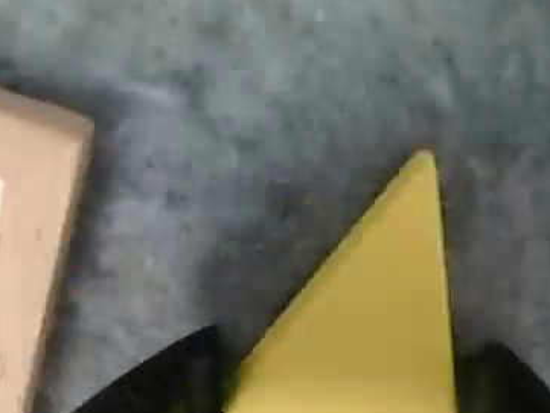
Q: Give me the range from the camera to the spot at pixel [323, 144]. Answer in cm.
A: 10 centimetres
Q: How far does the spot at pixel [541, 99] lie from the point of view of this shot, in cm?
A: 10 centimetres
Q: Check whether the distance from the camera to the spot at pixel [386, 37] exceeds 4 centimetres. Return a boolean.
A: True
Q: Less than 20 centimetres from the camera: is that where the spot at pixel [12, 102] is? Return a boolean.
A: True
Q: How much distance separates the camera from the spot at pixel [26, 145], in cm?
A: 10 centimetres
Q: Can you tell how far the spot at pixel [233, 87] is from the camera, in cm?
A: 10 centimetres
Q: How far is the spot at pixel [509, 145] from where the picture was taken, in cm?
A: 10 centimetres
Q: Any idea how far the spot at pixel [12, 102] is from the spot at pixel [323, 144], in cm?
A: 4 centimetres
